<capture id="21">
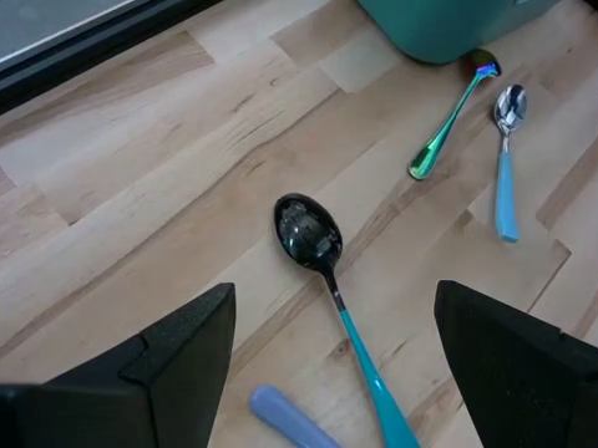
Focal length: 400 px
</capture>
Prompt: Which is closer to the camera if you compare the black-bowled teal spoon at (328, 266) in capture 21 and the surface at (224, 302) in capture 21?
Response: The surface at (224, 302) in capture 21

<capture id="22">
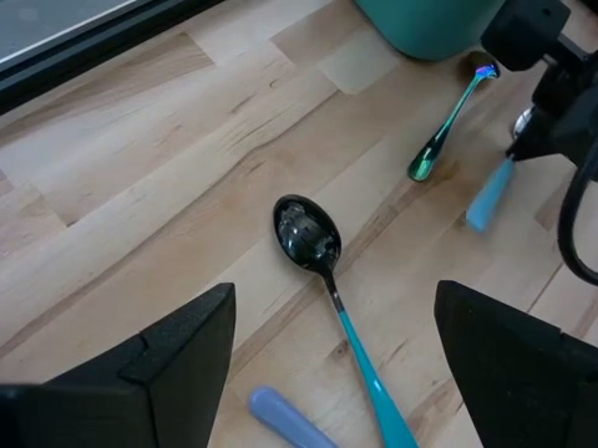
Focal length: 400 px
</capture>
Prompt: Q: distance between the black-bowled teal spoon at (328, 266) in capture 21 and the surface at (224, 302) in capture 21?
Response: 7 inches

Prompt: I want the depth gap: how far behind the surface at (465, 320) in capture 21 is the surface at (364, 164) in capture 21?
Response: 9 inches

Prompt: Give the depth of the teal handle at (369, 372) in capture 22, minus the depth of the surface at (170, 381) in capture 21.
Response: 8 inches

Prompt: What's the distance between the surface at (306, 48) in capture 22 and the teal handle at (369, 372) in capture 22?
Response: 11 inches

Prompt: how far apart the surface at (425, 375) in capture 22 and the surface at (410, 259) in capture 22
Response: 3 inches

